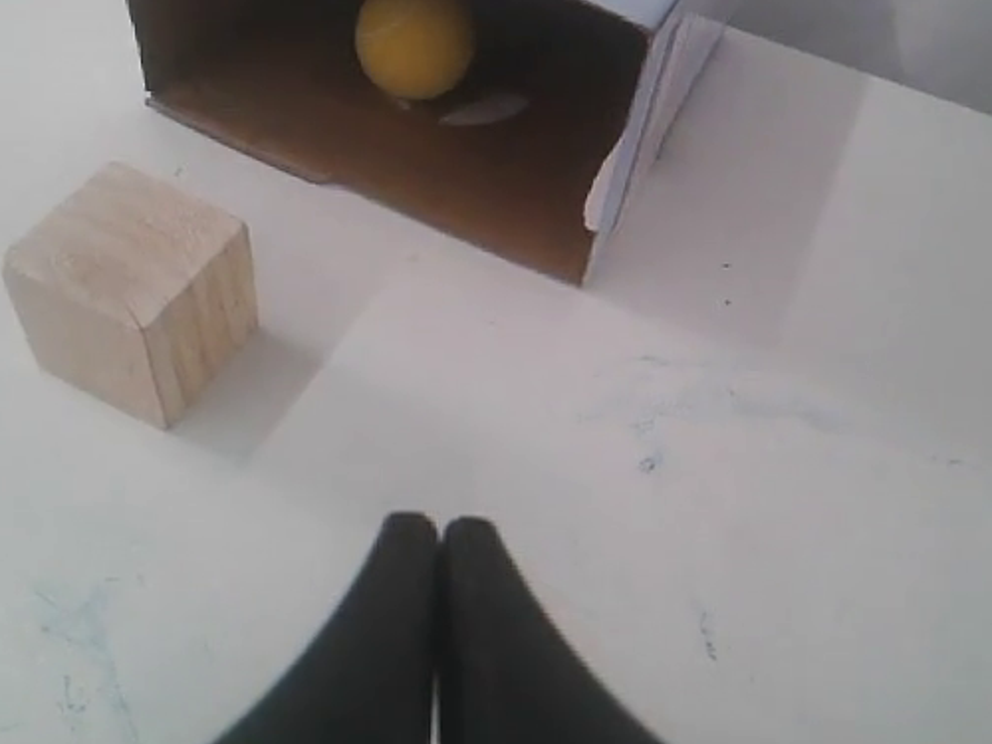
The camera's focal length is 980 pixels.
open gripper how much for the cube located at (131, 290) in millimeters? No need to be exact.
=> 90 mm.
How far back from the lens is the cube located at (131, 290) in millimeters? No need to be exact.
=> 333 mm.
